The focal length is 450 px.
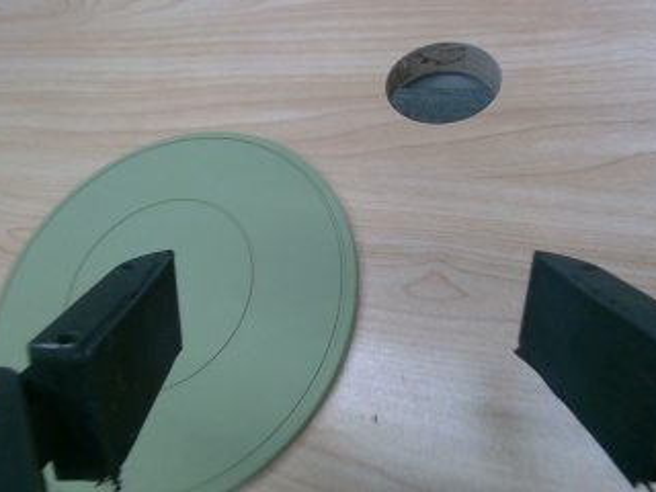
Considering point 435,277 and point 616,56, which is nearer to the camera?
point 435,277

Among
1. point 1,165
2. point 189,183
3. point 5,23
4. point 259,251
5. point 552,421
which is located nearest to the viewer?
point 552,421

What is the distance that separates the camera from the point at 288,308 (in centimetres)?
16.6

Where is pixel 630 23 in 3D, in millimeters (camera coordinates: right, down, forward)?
(130, -96, 194)

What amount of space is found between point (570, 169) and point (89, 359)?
17.0 cm

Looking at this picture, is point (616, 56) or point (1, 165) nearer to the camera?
point (616, 56)

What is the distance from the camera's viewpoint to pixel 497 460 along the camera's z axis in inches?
5.18

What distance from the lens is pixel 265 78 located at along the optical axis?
226 millimetres

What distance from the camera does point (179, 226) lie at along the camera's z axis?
0.639ft

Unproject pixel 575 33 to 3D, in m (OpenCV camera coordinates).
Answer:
(0.108, -0.093, 0.198)

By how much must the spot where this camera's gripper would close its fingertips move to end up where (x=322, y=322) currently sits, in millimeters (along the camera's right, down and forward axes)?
(-7, 21, 48)

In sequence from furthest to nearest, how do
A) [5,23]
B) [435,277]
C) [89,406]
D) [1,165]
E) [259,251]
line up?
[5,23], [1,165], [259,251], [435,277], [89,406]

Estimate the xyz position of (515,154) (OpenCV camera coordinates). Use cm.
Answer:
(7.3, -3.6, 17.7)

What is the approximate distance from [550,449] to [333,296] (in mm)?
82

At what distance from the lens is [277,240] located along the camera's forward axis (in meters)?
0.181

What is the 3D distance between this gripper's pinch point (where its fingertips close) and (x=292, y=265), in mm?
65

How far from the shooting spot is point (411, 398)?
144mm

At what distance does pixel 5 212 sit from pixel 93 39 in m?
0.127

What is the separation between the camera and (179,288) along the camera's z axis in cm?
18.0

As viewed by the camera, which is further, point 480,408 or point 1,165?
point 1,165

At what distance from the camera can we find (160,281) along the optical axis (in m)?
0.088

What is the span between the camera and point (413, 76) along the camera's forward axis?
0.732 ft

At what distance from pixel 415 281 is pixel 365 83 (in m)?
0.103

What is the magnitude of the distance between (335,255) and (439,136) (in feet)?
0.224

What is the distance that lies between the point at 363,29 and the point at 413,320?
154 mm

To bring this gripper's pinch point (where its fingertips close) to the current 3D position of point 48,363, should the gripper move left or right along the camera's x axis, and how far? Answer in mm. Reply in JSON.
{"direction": "left", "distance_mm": 44}

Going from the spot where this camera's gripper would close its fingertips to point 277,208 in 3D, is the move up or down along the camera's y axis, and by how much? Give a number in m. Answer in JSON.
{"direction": "up", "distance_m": 0.022}
